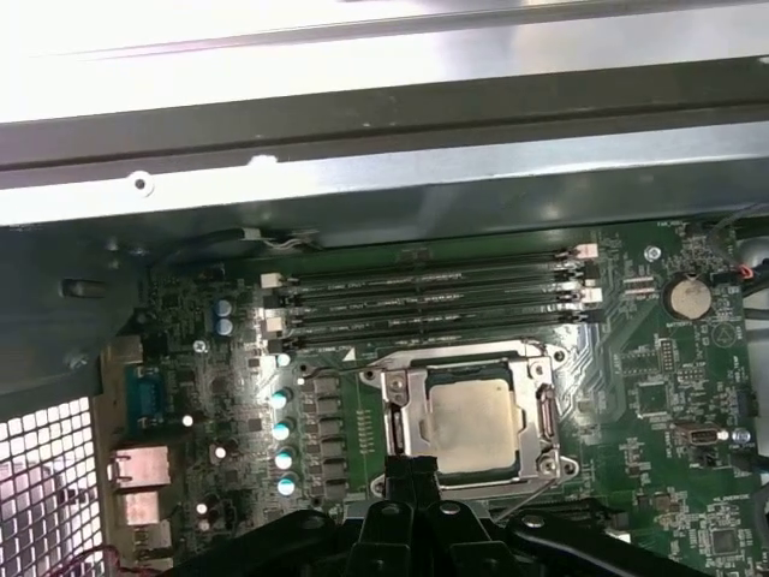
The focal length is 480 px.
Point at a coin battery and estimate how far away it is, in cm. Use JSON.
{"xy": [687, 297], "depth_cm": 23.1}
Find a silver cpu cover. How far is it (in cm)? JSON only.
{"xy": [403, 415], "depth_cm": 22.8}
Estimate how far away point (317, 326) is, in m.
0.234
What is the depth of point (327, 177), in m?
0.087
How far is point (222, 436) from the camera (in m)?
0.234
